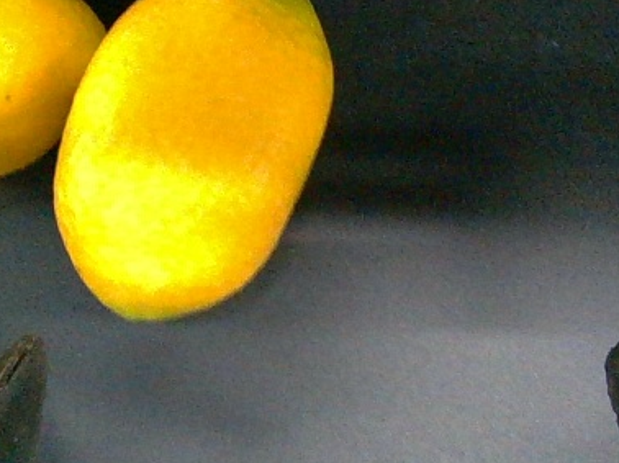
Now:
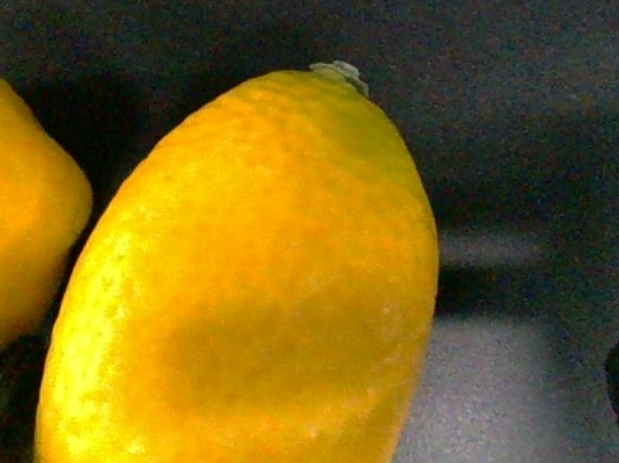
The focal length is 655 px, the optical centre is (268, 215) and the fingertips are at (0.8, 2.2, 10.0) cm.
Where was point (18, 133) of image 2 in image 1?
out of view
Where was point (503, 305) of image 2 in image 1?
[413, 202]
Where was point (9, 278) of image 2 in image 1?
[55, 78]
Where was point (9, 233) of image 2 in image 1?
[57, 48]
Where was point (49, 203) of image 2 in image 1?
[82, 36]
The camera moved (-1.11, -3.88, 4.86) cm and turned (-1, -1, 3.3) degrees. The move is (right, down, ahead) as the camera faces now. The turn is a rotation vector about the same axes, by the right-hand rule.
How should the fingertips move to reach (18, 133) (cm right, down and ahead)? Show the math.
Match in image 1: out of view, so can't triangulate
Estimated depth: about 9.4 cm
Right of the camera = (x - centre x) * depth / focal length = (18 - 268) * 9.4 / 655 = -3.6 cm
Down from the camera = (y - centre y) * depth / focal length = (133 - 215) * 9.4 / 655 = -1.2 cm
Offset = (right, down, depth) - fingertips = (-3.6, -1.2, 9.4) - (0.8, 2.2, 10.0) = (-4.4, -3.4, -0.6) cm
Between the fingers? no
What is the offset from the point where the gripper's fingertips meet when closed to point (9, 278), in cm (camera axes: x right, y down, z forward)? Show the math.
Match in image 1: (55, 78)
Lens distortion: small
With the camera's turn undone = (55, 78) rotated by (1, 1, -3.3) degrees = (59, 79)
Disparity in y = 79 - 278 = -199 px
Pixels from centre = 79 - 215 = -136 px
Depth = (focal length * move down - pixels from centre * move ahead) / disparity = (655 * (-3.88) - (-136) * 4.86) / (-199) = (-2541.4 - (-660.96)) / (-199) = -1880.44 / (-199) = 9.4 cm
Right of the camera = (x - centre x) * depth / focal length = (9 - 268) * 9.4 / 655 = -3.7 cm
Down from the camera = (y - centre y) * depth / focal length = (278 - 215) * 9.4 / 655 = 0.9 cm
Offset = (right, down, depth) - fingertips = (-3.7, 0.9, 9.4) - (0.8, 2.2, 10.0) = (-4.5, -1.3, -0.6) cm
Between the fingers? maybe
